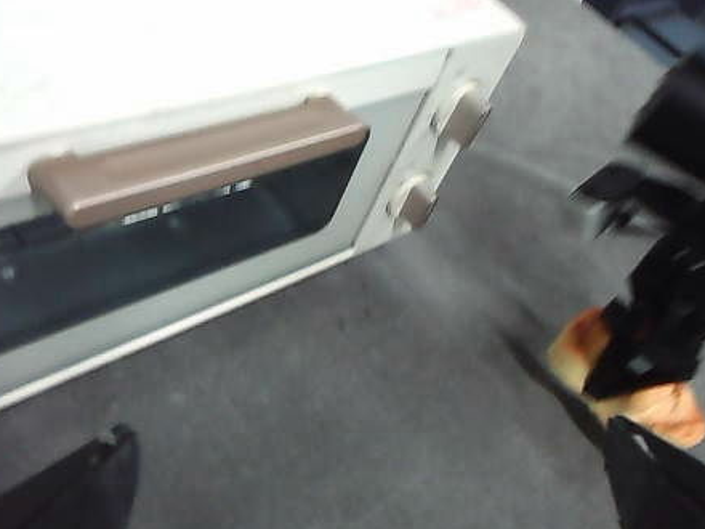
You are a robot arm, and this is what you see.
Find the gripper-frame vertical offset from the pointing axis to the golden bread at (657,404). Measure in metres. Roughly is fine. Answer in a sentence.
Go 0.17 m down.

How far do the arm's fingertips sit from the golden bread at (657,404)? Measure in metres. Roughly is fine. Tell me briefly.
Close to 0.38 m.

